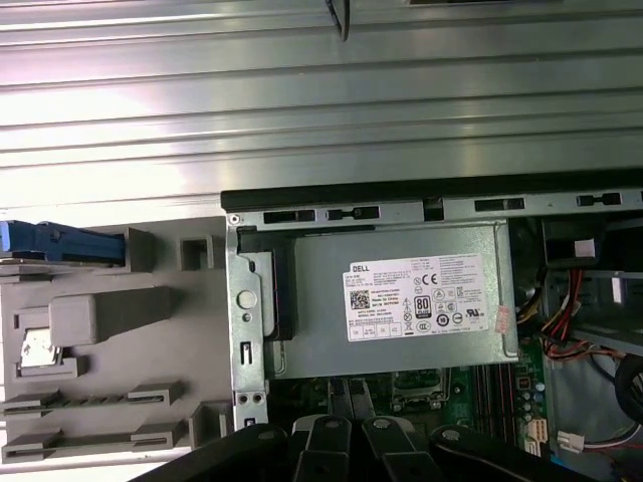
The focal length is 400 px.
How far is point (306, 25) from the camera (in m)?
0.38
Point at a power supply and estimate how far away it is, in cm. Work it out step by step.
Position in the image: (392, 302)
Endpoints: (297, 305), (511, 289)
Span in the image = sqrt((511 - 297)^2 + (305 - 289)^2) = 215 px
Actual span ≈ 11.8 cm
Distance from the camera = focal length * actual span / span in the image = 400 * 11.8 / 215 = 22.0 cm
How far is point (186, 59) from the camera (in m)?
0.38
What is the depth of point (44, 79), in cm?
37.9
